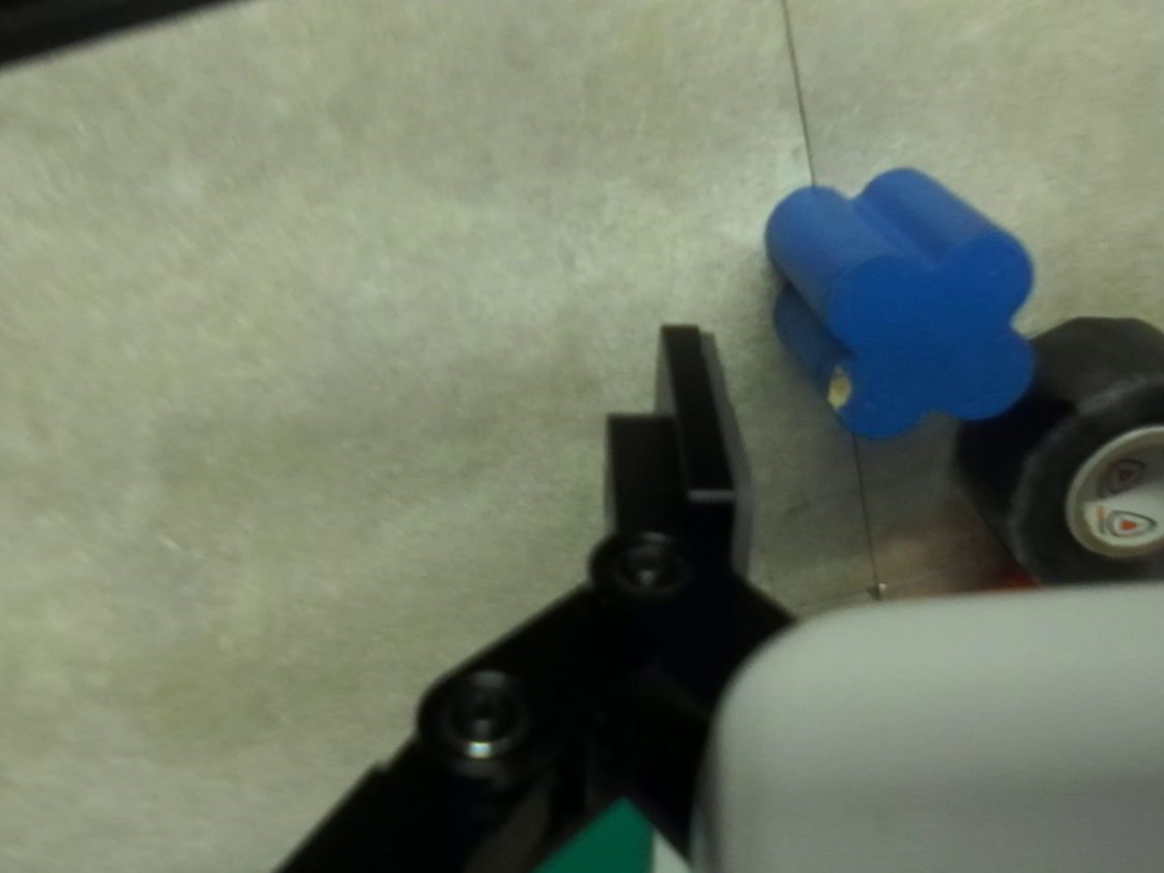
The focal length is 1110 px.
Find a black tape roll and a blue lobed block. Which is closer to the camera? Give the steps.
Black tape roll: at (1142, 457), depth ≈ 22.7 cm
Blue lobed block: at (914, 312), depth ≈ 19.3 cm
Compare the depths: 19.3 < 22.7
Closer to the camera: blue lobed block
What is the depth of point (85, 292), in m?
0.222
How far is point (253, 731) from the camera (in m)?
0.272
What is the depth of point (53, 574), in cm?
24.8
